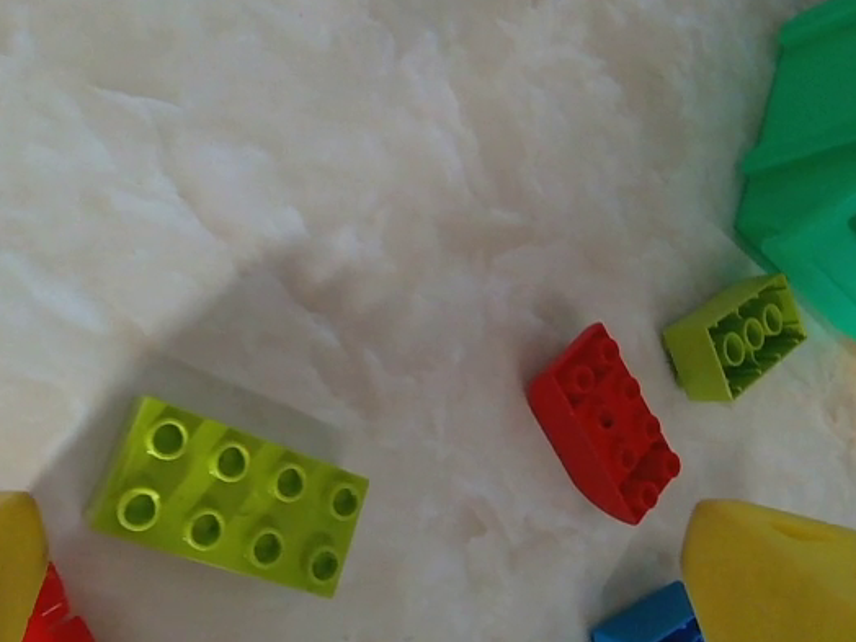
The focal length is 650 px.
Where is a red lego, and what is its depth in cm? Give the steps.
Pixel: (588, 407)
Opposite edges: (559, 455), (646, 406)
Span in pixels = √((646 − 559)² + (455 − 406)²) = 100 px
Physical span ≈ 3.5 cm
Depth = focal length × physical span / span in pixels = 650 × 3.5 / 100 = 22.8 cm
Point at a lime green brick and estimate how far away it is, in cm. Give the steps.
Pixel: (196, 489)
Opposite edges: (115, 459), (349, 547)
Span in pixels = √((349 − 115)² + (547 − 459)²) = 250 px
Physical span ≈ 6.3 cm
Depth = focal length × physical span / span in pixels = 650 × 6.3 / 250 = 16.4 cm
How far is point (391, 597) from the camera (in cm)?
19.2
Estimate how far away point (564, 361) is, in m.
0.214
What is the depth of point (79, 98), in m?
0.170
